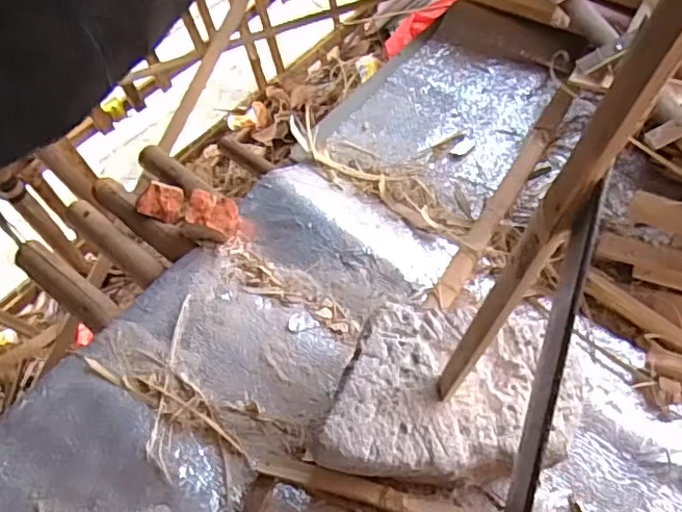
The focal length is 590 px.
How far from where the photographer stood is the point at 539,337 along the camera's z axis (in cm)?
53.2

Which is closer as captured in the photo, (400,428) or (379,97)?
(400,428)

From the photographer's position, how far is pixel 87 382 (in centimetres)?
65.2

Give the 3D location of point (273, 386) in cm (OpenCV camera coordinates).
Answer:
(-7.1, 13.9, 63.0)

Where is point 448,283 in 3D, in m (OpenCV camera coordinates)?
(0.124, 0.032, 0.682)

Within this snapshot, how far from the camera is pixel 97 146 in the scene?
2631mm

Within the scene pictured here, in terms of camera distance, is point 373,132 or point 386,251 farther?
point 373,132

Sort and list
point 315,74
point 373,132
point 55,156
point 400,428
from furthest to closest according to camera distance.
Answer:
1. point 315,74
2. point 55,156
3. point 373,132
4. point 400,428

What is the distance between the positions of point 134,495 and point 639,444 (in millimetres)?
481

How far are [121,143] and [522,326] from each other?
247.3 centimetres

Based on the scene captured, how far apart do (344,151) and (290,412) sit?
1.312 feet

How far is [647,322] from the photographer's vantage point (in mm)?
620

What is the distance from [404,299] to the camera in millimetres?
679

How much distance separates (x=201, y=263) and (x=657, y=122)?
1.762 ft

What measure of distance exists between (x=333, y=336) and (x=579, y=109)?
49.5cm

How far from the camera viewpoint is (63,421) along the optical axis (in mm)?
623

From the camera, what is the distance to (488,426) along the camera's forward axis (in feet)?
1.631

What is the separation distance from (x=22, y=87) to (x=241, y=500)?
26.93 inches

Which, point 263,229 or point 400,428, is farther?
point 263,229

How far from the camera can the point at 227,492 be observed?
0.569 meters

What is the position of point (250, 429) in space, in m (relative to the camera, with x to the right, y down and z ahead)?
(-0.093, 0.178, 0.608)

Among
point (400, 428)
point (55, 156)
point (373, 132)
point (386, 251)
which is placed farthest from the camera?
point (55, 156)

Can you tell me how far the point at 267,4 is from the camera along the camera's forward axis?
146.1 centimetres
